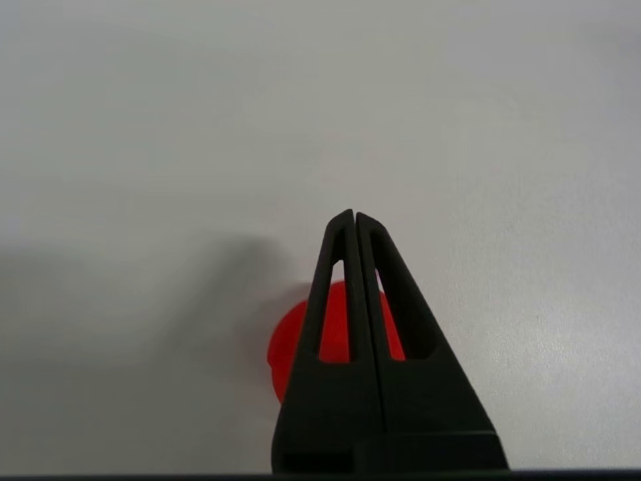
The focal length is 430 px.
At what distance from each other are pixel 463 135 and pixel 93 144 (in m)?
0.151

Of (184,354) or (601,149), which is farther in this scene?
(601,149)

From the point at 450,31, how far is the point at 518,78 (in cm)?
3.6

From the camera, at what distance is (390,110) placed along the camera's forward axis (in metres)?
0.181

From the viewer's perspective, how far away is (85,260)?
164 mm

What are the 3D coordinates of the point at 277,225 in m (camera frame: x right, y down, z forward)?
(-0.017, -0.006, 0.170)

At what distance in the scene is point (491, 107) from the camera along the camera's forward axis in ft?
0.602

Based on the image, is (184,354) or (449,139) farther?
(449,139)

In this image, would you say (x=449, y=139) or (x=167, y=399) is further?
(x=449, y=139)

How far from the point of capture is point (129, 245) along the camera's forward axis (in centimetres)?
16.6

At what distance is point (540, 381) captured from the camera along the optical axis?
0.529 feet

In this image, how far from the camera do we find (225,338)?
0.160 m

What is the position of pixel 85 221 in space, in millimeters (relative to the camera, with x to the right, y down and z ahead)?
(-91, -7, 167)

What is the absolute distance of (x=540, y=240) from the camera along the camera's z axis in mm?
173

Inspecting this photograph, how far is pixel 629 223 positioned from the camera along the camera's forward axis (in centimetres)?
17.6

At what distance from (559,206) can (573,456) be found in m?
0.096

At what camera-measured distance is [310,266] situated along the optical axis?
0.548 ft

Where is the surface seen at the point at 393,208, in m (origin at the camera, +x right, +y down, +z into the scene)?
(0.029, -0.013, 0.173)

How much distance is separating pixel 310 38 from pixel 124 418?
0.552 ft

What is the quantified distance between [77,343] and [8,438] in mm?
39

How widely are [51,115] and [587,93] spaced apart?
22.7cm
